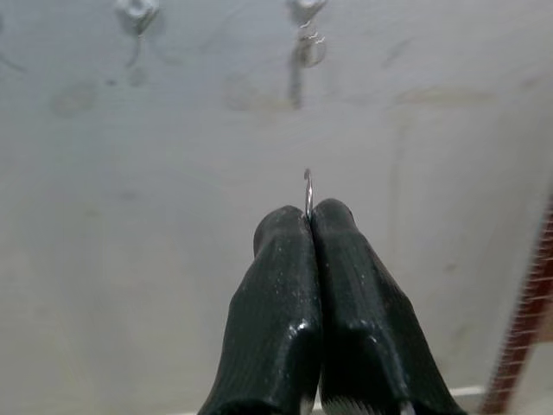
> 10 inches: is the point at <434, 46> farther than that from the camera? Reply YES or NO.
YES
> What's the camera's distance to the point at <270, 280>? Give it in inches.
2.5 inches
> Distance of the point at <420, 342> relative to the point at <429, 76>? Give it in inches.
22.6 inches
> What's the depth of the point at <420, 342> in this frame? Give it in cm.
6.0 centimetres
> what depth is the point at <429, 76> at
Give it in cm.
54.6 centimetres
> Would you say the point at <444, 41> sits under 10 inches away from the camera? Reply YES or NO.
NO
